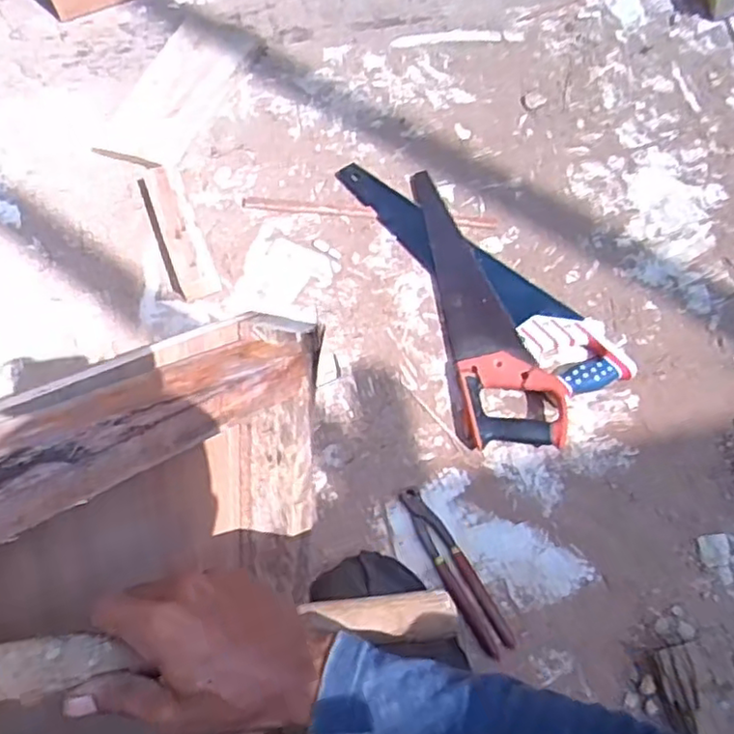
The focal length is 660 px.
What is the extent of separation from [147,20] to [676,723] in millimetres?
1435

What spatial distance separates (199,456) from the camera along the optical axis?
556 millimetres

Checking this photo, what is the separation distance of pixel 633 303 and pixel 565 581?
0.426 metres

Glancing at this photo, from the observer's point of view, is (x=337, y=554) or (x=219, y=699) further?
(x=337, y=554)

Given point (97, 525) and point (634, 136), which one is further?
point (634, 136)

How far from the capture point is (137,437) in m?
0.395

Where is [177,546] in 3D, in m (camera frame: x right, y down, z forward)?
(-0.162, 0.153, 0.559)

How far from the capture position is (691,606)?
2.538 ft

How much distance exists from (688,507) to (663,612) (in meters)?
0.139

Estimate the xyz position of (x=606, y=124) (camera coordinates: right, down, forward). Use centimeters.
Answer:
(41.0, -41.5, 114.6)

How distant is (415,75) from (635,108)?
0.388 meters

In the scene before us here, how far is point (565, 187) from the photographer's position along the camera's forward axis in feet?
3.549

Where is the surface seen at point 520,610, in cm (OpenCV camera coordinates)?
(18.5, 29.6, 79.3)

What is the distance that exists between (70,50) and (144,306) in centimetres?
61.9

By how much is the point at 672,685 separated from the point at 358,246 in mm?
719

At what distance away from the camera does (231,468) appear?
1.973ft

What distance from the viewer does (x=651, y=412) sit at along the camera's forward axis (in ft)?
2.959

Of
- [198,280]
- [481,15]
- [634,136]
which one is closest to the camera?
[198,280]

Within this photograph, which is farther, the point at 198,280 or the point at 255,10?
the point at 255,10

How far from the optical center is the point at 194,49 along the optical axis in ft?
4.027

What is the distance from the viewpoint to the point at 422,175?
1.099m

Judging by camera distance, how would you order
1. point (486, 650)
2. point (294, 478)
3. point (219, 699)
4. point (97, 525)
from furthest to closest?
1. point (486, 650)
2. point (294, 478)
3. point (97, 525)
4. point (219, 699)

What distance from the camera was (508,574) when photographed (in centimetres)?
81.2
